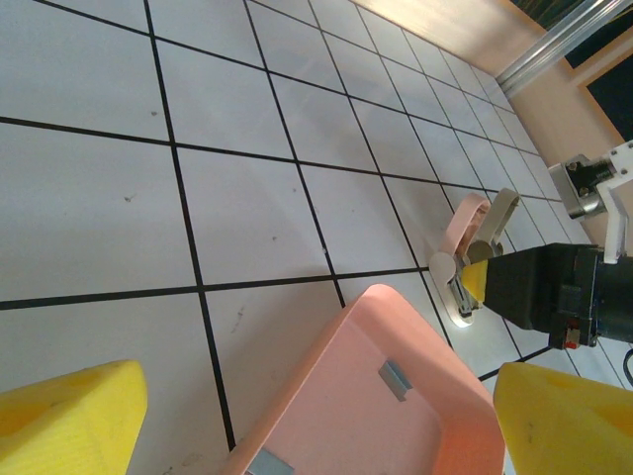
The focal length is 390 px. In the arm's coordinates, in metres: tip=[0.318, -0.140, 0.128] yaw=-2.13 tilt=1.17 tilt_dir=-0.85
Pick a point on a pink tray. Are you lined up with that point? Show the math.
Pink tray: at (396, 302)
Going straight down, the gripper lands at: (168, 444)
Offset right in the image ≈ 0.110 m
Offset up in the image ≈ 0.084 m
Image right, in the arm's axes = (cos(yaw), sin(yaw)) = (cos(-2.13), sin(-2.13)) = (-0.531, -0.848)
Image up, in the arm's axes = (-sin(yaw), cos(yaw)) = (0.848, -0.531)
Move = offset right × image right + offset up × image up = 0.110 × (-0.531, -0.848) + 0.084 × (0.848, -0.531) = (0.013, -0.138) m
Target = tip + move = (0.318, -0.140) + (0.013, -0.138) = (0.331, -0.278) m
Distance to move = √(0.013² + (-0.138)²) = 0.139 m
Lined up (within 0.02 m)? 0.139 ≥ 0.02, so no
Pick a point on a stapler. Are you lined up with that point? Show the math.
Stapler: at (463, 247)
Going straight down, the gripper lands at: (168, 444)
Offset right in the image ≈ 0.211 m
Offset up in the image ≈ 0.168 m
Image right, in the arm's axes = (cos(yaw), sin(yaw)) = (cos(-2.13), sin(-2.13)) = (-0.531, -0.848)
Image up, in the arm's axes = (-sin(yaw), cos(yaw)) = (0.848, -0.531)
Move = offset right × image right + offset up × image up = 0.211 × (-0.531, -0.848) + 0.168 × (0.848, -0.531) = (0.030, -0.268) m
Target = tip + move = (0.318, -0.140) + (0.030, -0.268) = (0.348, -0.408) m
Distance to move = √(0.030² + (-0.268)²) = 0.270 m
Lined up (within 0.02 m)? 0.270 ≥ 0.02, so no
